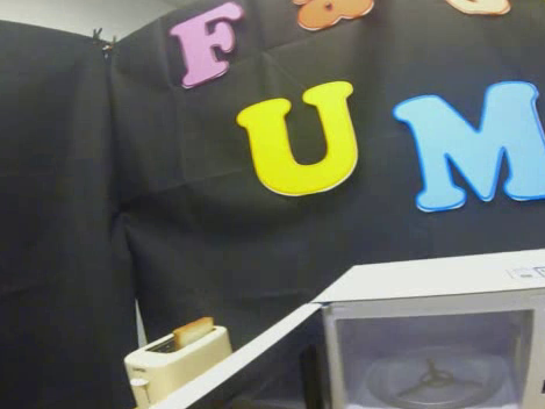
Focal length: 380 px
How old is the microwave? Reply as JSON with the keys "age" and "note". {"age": null, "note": "The photo can't show how old the microwave is."}
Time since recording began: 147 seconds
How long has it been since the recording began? It has been 147 seconds since the recording began.
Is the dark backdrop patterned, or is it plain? The backdrop is plain black, with some creases and folds in it.
Checking: how far is point (287,251) from my camera right now? About 93.9cm
distance camera the toaster at pixel (174,358) About 56.7cm
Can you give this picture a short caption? Kitchen appliances beneath colorful letters
